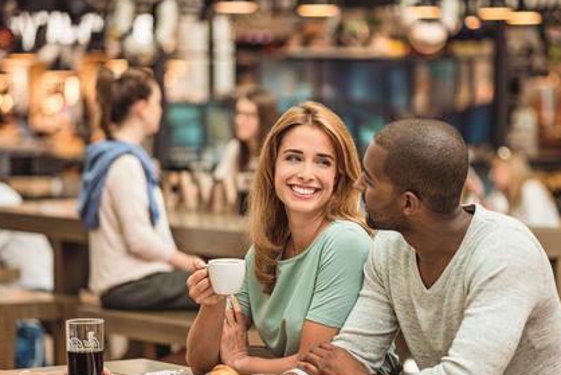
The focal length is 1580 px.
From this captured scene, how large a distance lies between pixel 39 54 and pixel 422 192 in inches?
543

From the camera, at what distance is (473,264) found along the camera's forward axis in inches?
133

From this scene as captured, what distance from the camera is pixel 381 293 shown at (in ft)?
12.0

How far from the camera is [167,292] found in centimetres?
668

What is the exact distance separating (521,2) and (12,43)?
5.20 meters

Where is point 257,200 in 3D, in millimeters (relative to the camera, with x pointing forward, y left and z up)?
(4278, 64, -36)

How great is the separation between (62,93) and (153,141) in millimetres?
7005

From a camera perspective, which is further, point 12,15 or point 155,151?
point 12,15

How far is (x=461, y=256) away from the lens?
11.2ft

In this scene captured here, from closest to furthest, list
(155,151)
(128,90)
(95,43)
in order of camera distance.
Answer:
(128,90) < (155,151) < (95,43)

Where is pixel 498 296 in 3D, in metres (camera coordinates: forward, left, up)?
(3.30, -0.46, -0.23)

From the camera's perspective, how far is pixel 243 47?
63.2 feet

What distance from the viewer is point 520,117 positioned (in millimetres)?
17428

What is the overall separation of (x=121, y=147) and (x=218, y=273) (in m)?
2.95

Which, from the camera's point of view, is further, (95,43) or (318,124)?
(95,43)

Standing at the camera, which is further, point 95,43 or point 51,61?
point 51,61

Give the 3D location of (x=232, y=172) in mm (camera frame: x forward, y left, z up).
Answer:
(9066, 273, 85)

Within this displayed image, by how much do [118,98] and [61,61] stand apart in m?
9.53

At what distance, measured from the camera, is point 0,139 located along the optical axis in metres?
17.3

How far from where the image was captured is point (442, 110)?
1797 centimetres

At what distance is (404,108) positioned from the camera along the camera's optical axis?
18208 mm

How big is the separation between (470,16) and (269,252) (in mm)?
8343

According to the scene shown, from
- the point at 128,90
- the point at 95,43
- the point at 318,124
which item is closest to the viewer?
the point at 318,124
